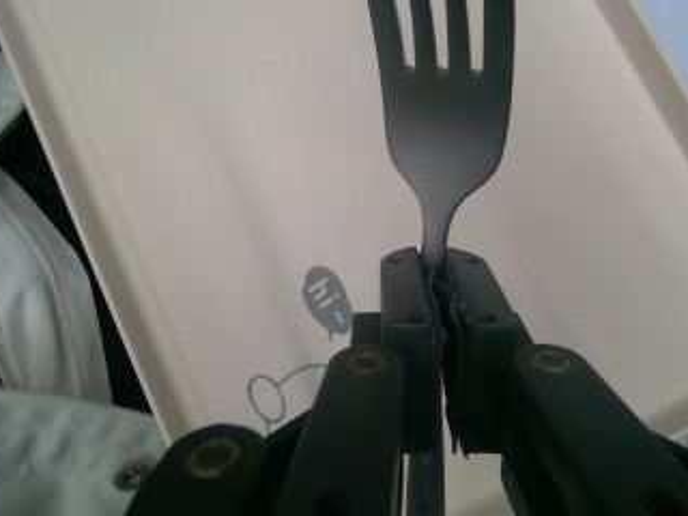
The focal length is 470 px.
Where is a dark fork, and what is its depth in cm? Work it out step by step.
Location: (443, 104)
Opposite edges: (388, 134), (506, 134)
Span in the image = 506 - 388 = 118 px
Real span ~ 2.4 cm
Distance from the camera = focal length * real span / span in the image = 470 * 2.4 / 118 = 9.6 cm
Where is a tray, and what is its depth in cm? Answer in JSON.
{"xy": [203, 102], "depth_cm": 22.3}
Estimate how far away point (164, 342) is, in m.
0.211
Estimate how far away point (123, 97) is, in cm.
22.4
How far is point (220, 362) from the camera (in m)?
0.209
